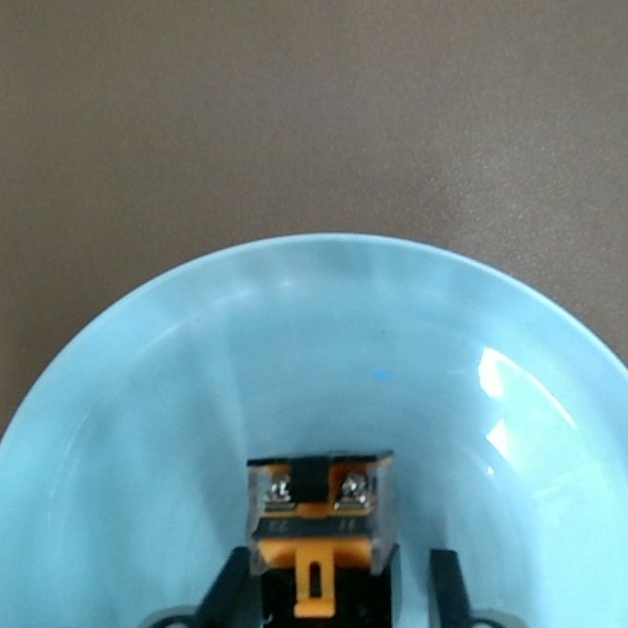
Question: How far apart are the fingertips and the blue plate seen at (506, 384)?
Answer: That's about 7.1 cm.

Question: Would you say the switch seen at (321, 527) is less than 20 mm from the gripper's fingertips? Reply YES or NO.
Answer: NO

